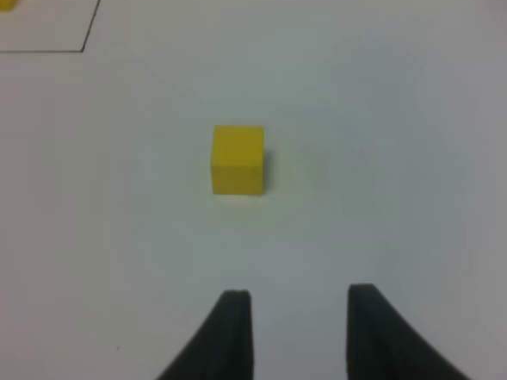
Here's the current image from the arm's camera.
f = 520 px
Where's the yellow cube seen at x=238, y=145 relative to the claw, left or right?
left
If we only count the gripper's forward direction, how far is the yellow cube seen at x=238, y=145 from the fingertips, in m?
0.282
